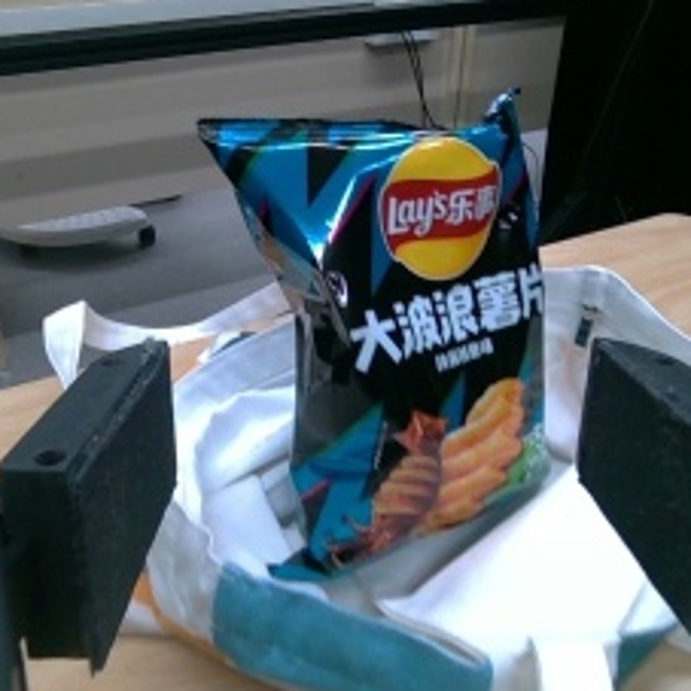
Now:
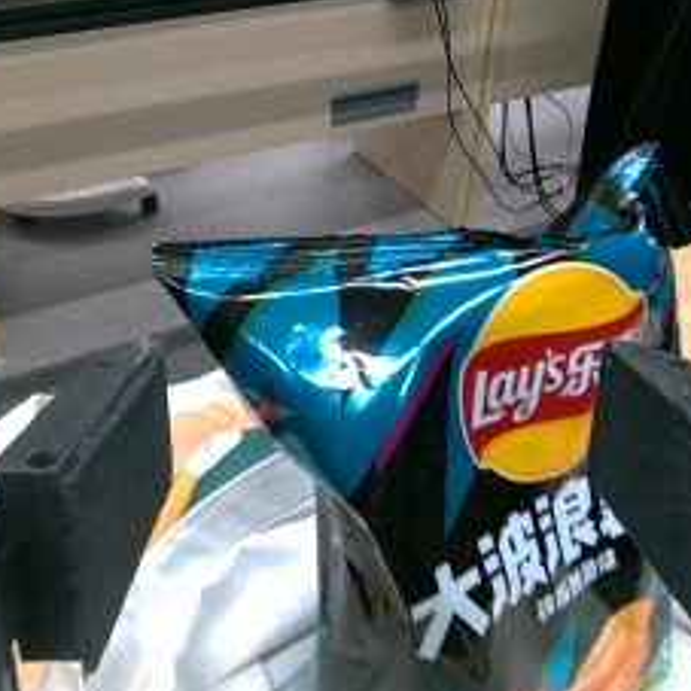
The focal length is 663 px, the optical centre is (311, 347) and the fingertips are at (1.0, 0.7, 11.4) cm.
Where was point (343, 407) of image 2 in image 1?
[308, 208]
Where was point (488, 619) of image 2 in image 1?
[401, 355]
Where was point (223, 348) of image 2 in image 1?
[235, 173]
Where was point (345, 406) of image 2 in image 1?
[308, 207]
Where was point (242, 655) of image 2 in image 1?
[241, 467]
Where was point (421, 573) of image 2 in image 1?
[356, 310]
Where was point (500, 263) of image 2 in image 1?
[403, 137]
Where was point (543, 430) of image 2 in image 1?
[436, 245]
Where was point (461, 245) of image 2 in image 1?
[381, 129]
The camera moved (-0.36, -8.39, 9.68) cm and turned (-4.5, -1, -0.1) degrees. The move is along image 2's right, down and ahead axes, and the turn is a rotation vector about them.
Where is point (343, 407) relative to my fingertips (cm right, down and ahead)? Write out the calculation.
Match in image 1: (308, 208)
Lens distortion: small
Without the rotation = (308, 208) rotated by (4.5, 1, 0.1) degrees = (320, 153)
Disparity in y = 153 − 407 = -254 px
Pixels from centre = 153 − 347 = -194 px
Depth = (focal length × move down − pixels from centre × move ahead) ÷ disparity = (663 × (-8.39) − (-194) × 9.68) ÷ (-254) = (-5562.57 − (-1877.92)) ÷ (-254) = -3684.65 ÷ (-254) = 14.5 cm
Right of the camera = (x − centre x) × depth ÷ focal length = (343 − 311) × 14.5 ÷ 663 = 0.7 cm
Down from the camera = (y − centre y) × depth ÷ focal length = (407 − 347) × 14.5 ÷ 663 = 1.3 cm
From the fingertips = (right, down, depth) − fingertips = (0.7, 1.3, 14.5) − (1.0, 0.7, 11.4) = (-0.3, 0.6, 3.1) cm
If I closed now, would that point be between the fingertips? no
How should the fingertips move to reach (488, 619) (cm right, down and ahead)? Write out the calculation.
Match in image 1: (401, 355)
Lens distortion: small
Without the rotation = (401, 355) rotated by (4.5, 1, 0.1) degrees = (413, 303)
Disparity in y = 303 − 619 = -316 px
Pixels from centre = 303 − 347 = -44 px
Depth = (focal length × move down − pixels from centre × move ahead) ÷ disparity = (663 × (-8.39) − (-44) × 9.68) ÷ (-316) = (-5562.57 − (-425.92)) ÷ (-316) = -5136.65 ÷ (-316) = 16.3 cm
Right of the camera = (x − centre x) × depth ÷ focal length = (488 − 311) × 16.3 ÷ 663 = 4.4 cm
Down from the camera = (y − centre y) × depth ÷ focal length = (619 − 347) × 16.3 ÷ 663 = 6.7 cm
From the fingertips = (right, down, depth) − fingertips = (4.4, 6.7, 16.3) − (1.0, 0.7, 11.4) = (3.4, 6.0, 4.9) cm
If I closed now, would that point be between the fingertips? no
